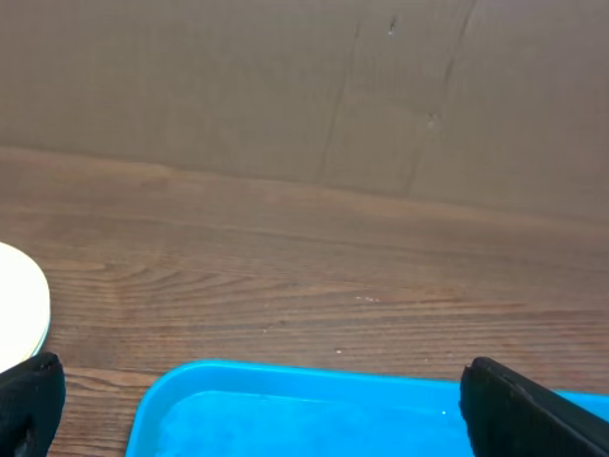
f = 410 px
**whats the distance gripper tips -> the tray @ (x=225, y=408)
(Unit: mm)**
Approximately 199 mm

